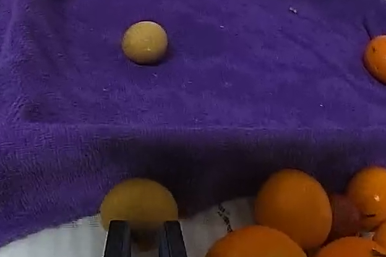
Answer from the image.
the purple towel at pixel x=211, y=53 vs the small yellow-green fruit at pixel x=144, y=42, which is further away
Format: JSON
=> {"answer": "purple towel"}
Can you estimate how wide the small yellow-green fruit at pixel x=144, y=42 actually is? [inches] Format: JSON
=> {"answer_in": 1.0}
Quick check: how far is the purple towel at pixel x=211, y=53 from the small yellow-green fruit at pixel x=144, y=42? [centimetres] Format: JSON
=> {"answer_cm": 5.2}
